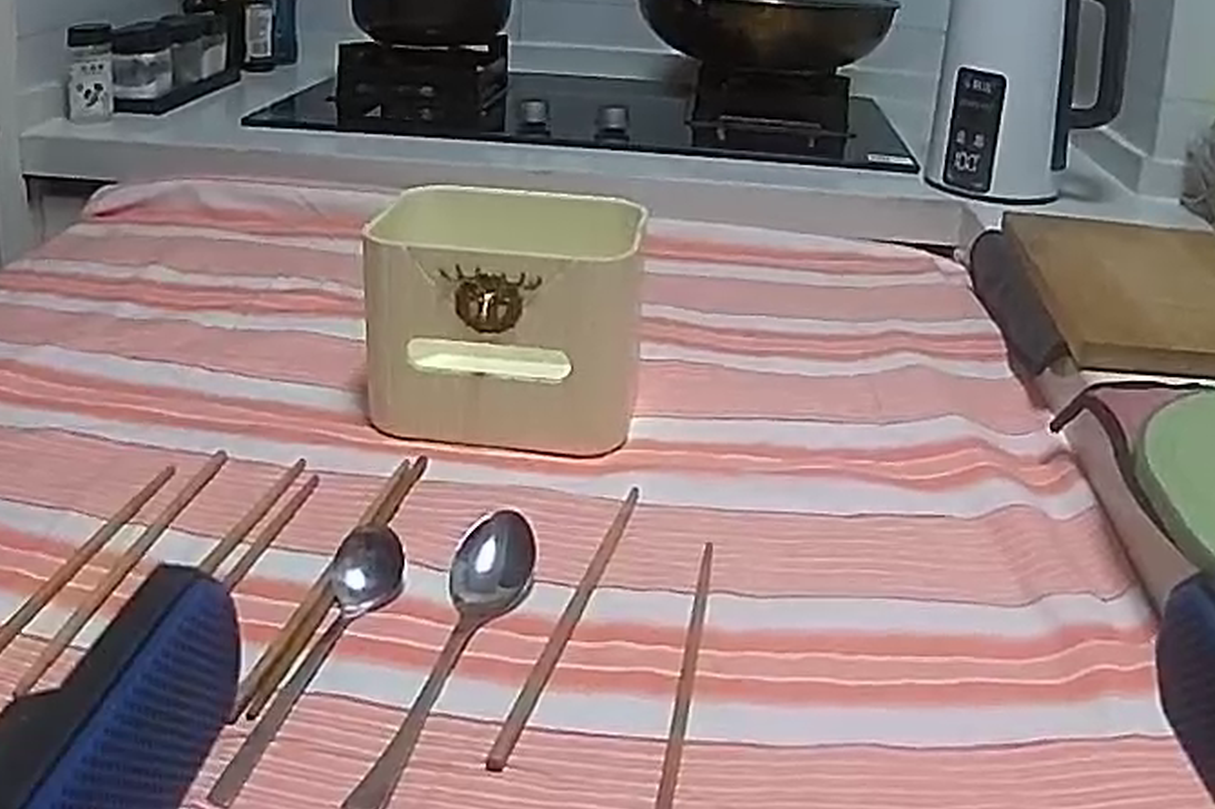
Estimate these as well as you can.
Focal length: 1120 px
The cream utensil box or the metal spoon @ column 495, row 554: which one is farther away from the camera?
The cream utensil box
Which is nearer in depth, the white kettle @ column 1009, row 111 or the cutting board @ column 1130, row 291?
The cutting board
Is the cream utensil box's width under 21 centimetres?
Yes
